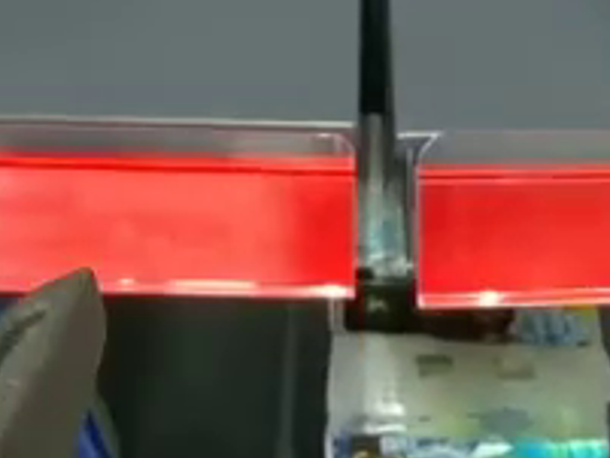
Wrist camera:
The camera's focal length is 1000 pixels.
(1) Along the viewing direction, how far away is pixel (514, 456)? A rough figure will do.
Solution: 45cm or so.
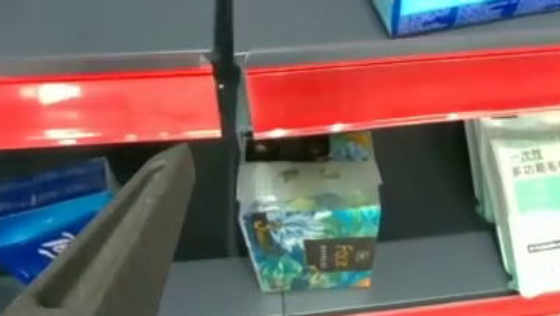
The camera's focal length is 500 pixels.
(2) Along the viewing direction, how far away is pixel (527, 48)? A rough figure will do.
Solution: 26cm or so.
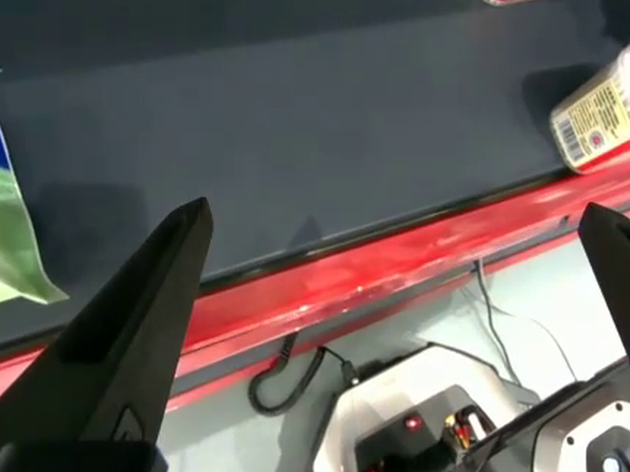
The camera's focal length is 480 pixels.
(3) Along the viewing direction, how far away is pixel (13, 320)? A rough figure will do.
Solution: 26cm or so.
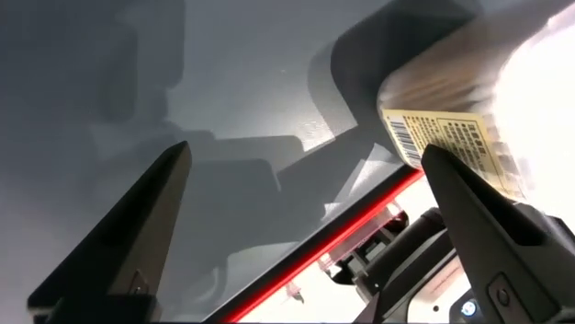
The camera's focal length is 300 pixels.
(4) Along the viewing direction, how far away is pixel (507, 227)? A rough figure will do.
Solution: 9cm or so.
